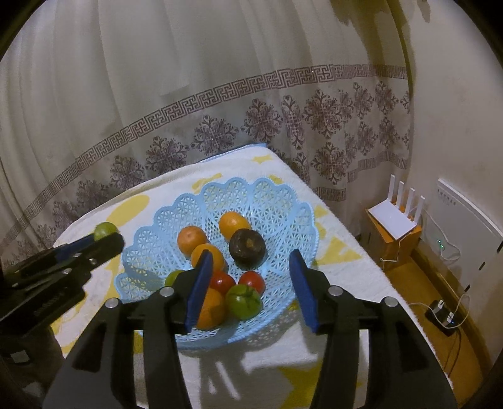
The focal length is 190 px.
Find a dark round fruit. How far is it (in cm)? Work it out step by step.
Location: (247, 244)
Opposite edges: (229, 249), (265, 249)
Apparent span = 265 - 229 = 36 px
Real span ~ 3.8 cm
Distance = focal length * real span / apparent span = 190 * 3.8 / 36 = 20.1 cm
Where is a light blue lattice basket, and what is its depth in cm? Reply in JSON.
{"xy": [285, 222], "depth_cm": 21.0}
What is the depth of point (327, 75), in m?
0.402
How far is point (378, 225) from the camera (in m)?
0.738
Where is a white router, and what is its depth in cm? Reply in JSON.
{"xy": [397, 223], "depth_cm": 68.1}
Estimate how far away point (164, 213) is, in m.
0.253
